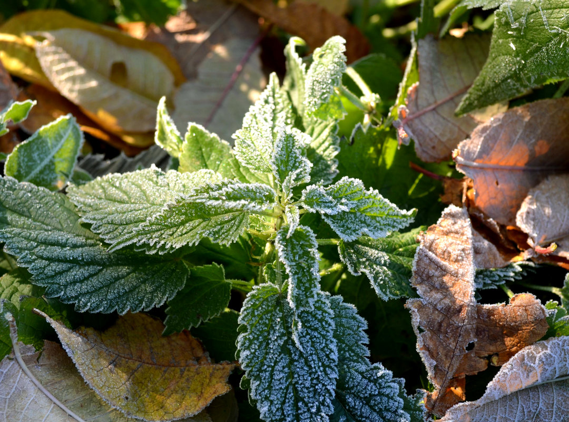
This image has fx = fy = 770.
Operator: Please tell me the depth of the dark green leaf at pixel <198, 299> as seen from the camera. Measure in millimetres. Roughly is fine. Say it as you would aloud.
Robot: Two hundred forty-four millimetres
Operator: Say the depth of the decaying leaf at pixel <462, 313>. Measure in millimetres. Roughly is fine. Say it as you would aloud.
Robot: Two hundred thirty-nine millimetres
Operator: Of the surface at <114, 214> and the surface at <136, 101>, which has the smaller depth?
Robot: The surface at <114, 214>
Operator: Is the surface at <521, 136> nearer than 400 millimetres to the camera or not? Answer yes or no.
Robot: Yes
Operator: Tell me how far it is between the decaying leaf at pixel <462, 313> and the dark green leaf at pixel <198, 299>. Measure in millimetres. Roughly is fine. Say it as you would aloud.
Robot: Eighty-three millimetres
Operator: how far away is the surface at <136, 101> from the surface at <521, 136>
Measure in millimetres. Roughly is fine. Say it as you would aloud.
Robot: One hundred sixty-nine millimetres
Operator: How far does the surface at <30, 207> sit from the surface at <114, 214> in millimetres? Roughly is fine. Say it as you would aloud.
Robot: Thirty millimetres
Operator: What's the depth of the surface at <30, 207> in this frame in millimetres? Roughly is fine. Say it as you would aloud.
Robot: Two hundred forty-four millimetres
